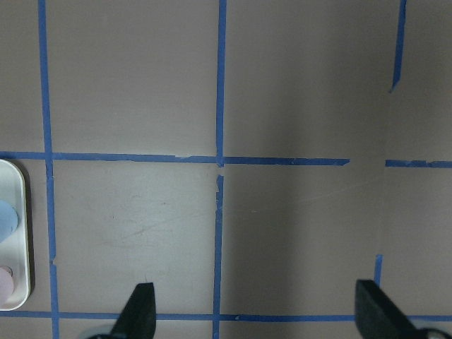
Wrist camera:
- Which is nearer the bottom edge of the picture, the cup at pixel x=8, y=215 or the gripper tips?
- The gripper tips are nearer the bottom of the picture than the cup at pixel x=8, y=215.
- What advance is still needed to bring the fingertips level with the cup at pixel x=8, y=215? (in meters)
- Around 0.283 meters forward.
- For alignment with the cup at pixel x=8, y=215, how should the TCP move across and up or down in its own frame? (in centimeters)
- It's 31.6 centimeters left and 3.7 centimeters down.
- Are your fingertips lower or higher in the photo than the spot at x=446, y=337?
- The fingertips are higher in the photo.
